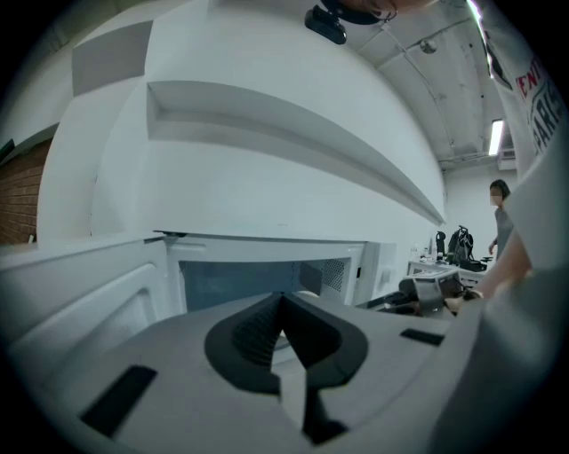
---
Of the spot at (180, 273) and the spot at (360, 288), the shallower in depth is the spot at (180, 273).
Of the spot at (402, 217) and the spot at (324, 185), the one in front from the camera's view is the spot at (324, 185).
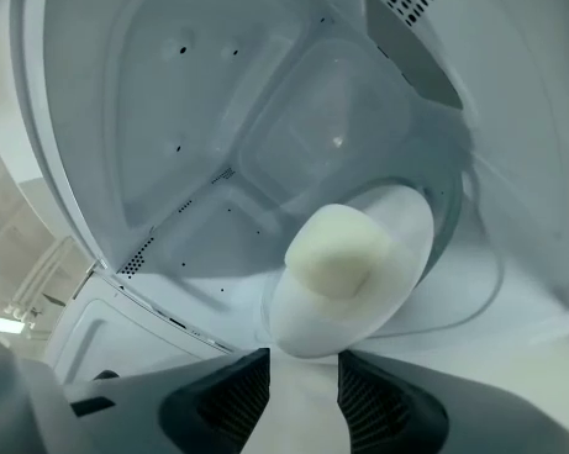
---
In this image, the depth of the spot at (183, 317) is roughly 19.9 centimeters.
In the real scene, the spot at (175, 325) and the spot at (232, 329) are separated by 7.1 centimeters, point to point.
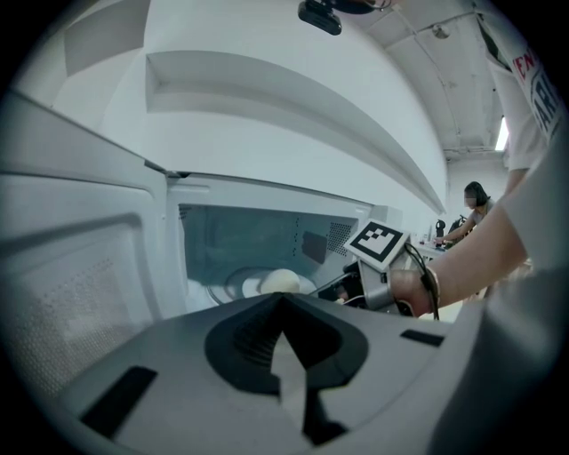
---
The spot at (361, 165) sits 69.0 centimeters from the camera.
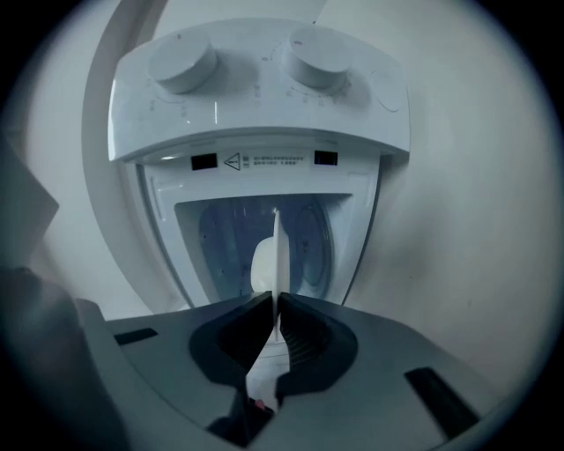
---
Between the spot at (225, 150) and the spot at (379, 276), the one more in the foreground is the spot at (225, 150).
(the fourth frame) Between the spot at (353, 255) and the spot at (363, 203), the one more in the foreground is the spot at (363, 203).
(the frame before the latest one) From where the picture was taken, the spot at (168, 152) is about 33.0 centimeters away.
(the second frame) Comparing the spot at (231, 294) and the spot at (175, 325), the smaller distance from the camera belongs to the spot at (175, 325).
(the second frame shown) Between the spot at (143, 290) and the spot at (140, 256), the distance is 4.0 centimeters.
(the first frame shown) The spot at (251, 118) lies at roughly 45.9 centimeters from the camera.
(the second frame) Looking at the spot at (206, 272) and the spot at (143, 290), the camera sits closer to the spot at (143, 290).
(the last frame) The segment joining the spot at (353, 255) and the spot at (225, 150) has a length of 19.0 centimeters.
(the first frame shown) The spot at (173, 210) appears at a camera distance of 38.1 centimeters.
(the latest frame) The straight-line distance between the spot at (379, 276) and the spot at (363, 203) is 10.3 centimeters.
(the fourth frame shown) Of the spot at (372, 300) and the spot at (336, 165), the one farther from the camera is the spot at (372, 300).
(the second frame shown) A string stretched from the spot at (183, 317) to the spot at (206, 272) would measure 6.4 centimeters.
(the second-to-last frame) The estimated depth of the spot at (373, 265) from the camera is 13.4 centimeters.
